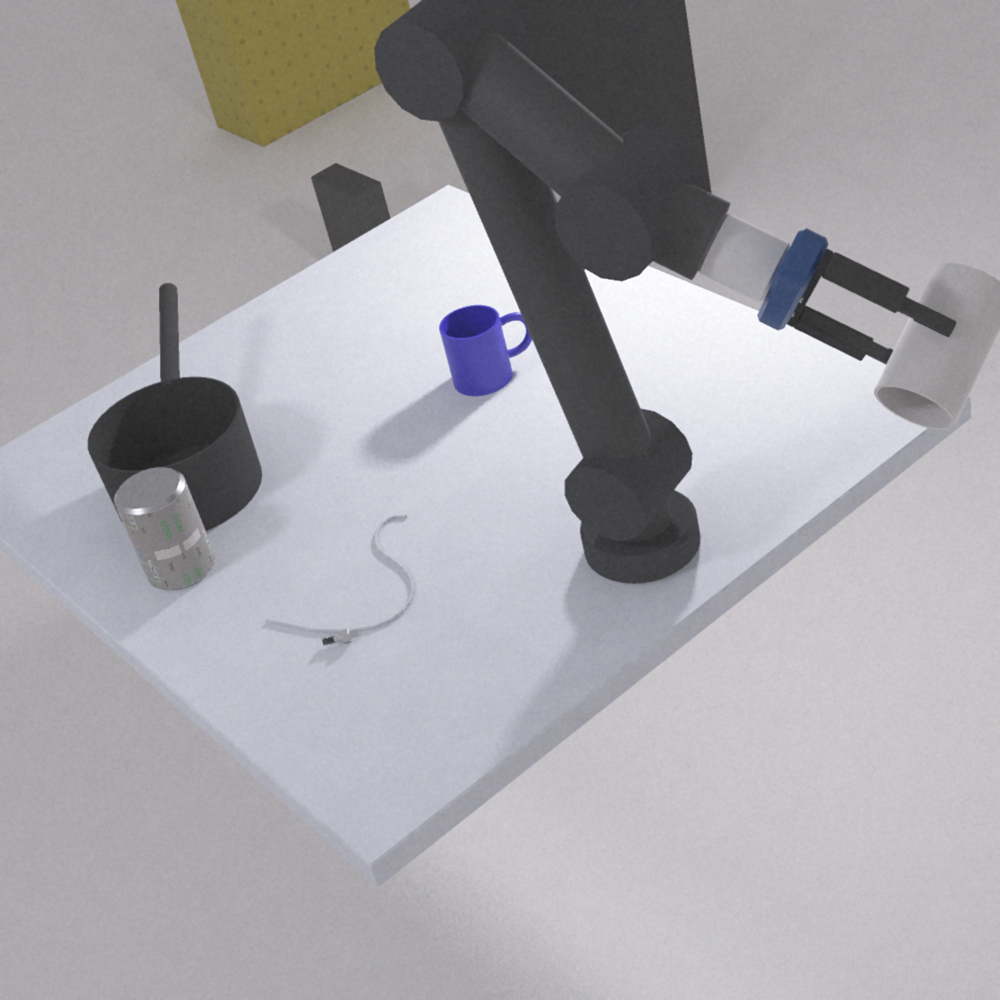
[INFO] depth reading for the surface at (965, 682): 2.60 m.
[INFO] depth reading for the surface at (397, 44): 1.38 m.
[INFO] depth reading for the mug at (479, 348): 1.90 m.
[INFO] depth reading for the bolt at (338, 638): 1.66 m.
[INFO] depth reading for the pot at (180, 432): 1.96 m.
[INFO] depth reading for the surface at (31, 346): 3.96 m.
